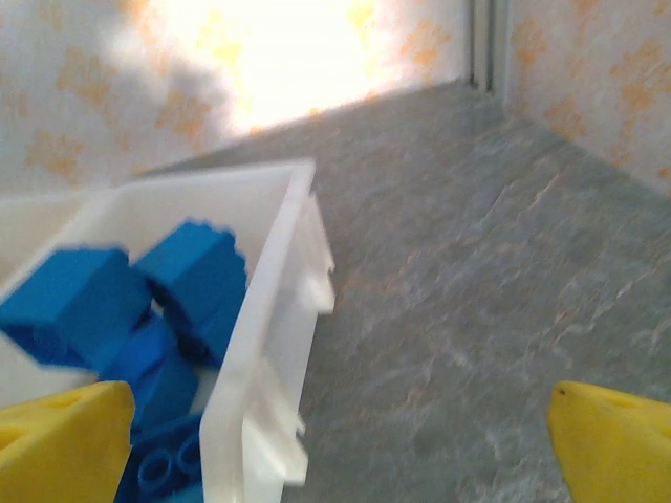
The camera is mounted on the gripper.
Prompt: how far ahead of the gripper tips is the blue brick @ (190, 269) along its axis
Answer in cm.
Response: 9.1

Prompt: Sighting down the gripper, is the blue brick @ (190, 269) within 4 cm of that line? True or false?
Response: False.

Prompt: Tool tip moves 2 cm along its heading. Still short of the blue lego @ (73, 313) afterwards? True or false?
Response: True.

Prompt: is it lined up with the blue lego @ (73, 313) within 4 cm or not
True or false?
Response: False.

